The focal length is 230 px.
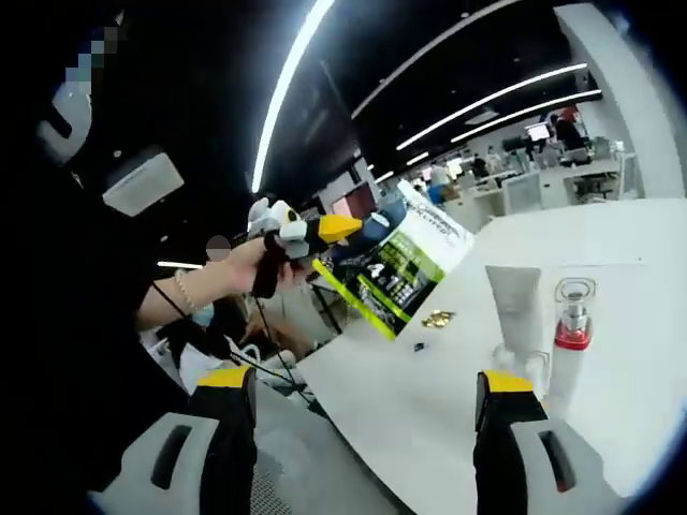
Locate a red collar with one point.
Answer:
(571, 343)

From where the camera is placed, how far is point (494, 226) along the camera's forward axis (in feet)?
3.044

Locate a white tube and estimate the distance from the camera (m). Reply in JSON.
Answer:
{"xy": [516, 310], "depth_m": 0.165}

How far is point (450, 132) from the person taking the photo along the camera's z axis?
4478mm

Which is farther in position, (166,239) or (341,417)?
(166,239)

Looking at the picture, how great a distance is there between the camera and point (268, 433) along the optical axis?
0.681 feet

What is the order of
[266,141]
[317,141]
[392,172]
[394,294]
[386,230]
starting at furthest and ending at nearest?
[392,172] → [266,141] → [317,141] → [386,230] → [394,294]

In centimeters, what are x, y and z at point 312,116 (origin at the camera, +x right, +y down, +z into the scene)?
(-14.9, -50.9, 63.1)

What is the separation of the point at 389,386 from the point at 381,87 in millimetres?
3551

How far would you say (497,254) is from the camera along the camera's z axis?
63.6cm

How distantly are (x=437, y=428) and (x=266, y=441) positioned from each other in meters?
0.216

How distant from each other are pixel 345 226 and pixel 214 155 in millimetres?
3188

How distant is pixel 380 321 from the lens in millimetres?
220

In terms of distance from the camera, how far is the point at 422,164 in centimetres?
498.4

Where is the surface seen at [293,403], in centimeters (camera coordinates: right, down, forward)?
(-10.3, 22.4, 30.8)

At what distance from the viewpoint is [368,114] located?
3336 mm

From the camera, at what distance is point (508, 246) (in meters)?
0.658

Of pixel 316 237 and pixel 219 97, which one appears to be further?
pixel 219 97

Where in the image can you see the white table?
[623,241]

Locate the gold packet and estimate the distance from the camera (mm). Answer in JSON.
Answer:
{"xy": [437, 318], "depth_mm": 489}

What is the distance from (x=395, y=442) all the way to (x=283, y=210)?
371 millimetres
